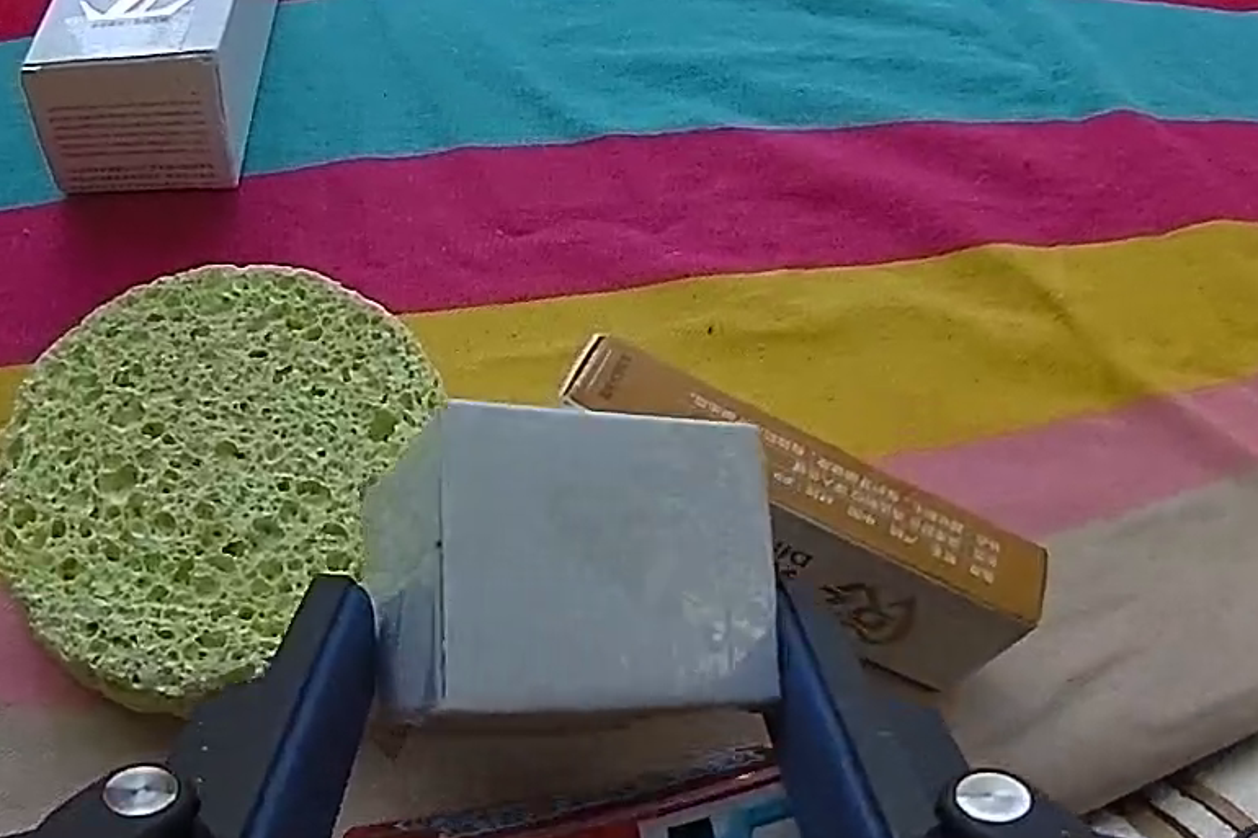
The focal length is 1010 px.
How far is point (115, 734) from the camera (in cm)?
13.5
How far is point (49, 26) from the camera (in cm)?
17.5
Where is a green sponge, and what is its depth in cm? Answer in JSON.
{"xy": [203, 481], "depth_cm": 14.6}
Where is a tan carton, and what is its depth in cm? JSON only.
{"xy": [840, 513], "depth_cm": 13.6}
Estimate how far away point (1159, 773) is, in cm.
15.0
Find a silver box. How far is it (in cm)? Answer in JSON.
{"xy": [154, 31], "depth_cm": 17.6}
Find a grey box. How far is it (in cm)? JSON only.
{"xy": [595, 570], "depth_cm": 10.1}
